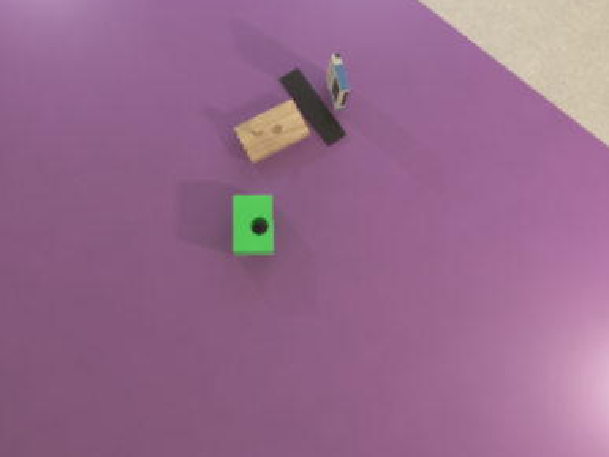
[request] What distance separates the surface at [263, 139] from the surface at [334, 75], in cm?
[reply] 12.6 cm.
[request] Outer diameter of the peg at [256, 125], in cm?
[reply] 1.7 cm.
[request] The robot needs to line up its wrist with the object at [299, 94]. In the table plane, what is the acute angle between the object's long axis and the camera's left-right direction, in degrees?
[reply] 55°.
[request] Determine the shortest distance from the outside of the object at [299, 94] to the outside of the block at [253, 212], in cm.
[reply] 10.9 cm.
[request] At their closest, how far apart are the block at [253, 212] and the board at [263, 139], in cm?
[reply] 5.3 cm.
